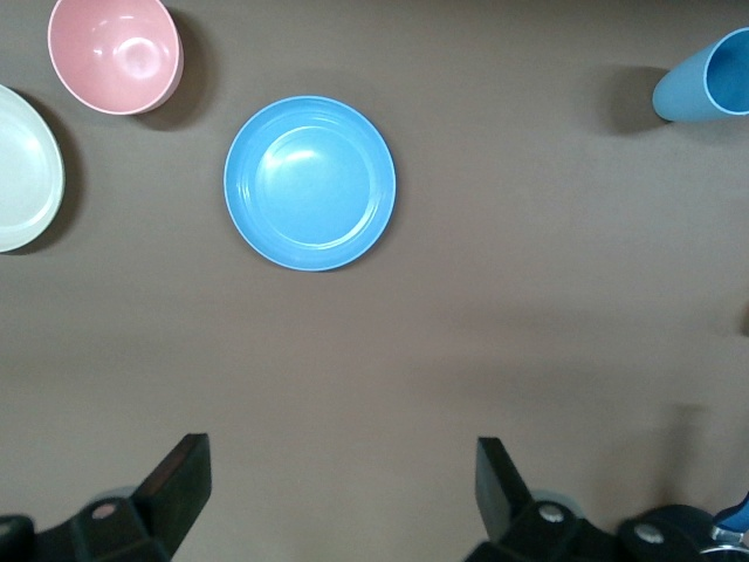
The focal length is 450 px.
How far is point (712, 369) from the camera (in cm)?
58.4
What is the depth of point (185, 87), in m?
0.53
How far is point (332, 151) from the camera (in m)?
0.53
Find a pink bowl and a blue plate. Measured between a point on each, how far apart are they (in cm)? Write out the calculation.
Pink bowl: at (115, 49), depth ~ 50.4 cm
Blue plate: at (310, 170), depth ~ 53.6 cm
Offset in the image plane ~ 25.1 cm
Depth offset = 53.6 - 50.4 = 3.2 cm
Distance = sqrt(offset in the image plane**2 + depth offset**2) = sqrt(25.1**2 + 3.2**2) = 25.3 cm
